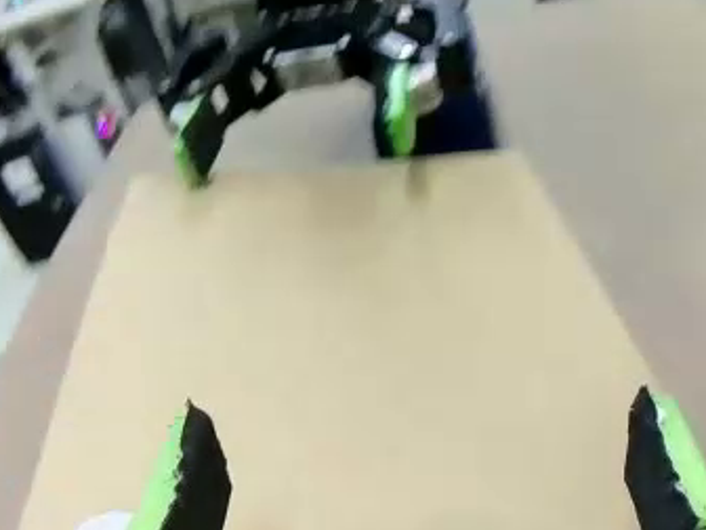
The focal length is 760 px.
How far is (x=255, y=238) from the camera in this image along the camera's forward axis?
30.7 cm

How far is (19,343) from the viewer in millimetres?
490

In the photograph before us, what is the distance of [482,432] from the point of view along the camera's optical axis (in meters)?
0.21

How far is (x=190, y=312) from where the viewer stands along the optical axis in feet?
0.89

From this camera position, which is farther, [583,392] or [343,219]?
[343,219]

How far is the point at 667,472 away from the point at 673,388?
22.4cm

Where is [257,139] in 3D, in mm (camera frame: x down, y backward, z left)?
(-107, -655, 84)

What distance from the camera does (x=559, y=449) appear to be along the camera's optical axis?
7.99 inches

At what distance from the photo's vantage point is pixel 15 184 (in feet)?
6.48

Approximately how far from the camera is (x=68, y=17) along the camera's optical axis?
6.416 feet

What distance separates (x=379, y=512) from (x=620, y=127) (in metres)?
0.40

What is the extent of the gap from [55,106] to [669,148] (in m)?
2.13

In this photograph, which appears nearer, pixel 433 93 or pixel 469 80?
pixel 433 93

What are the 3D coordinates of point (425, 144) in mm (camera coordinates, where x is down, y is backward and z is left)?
(-76, -475, -45)

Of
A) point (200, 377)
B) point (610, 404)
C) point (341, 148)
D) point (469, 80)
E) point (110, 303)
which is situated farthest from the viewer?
point (341, 148)

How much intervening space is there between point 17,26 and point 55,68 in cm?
37.5

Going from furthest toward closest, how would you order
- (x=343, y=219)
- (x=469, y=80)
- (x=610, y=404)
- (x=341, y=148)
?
1. (x=341, y=148)
2. (x=469, y=80)
3. (x=343, y=219)
4. (x=610, y=404)

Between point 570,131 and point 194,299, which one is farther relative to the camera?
point 570,131

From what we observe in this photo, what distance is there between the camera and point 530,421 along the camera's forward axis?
213 mm

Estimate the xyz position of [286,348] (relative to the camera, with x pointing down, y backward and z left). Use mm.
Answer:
(27, -251, 22)

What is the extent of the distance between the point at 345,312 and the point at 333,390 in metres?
0.04

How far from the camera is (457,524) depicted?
7.38 inches

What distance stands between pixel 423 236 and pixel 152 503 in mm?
197
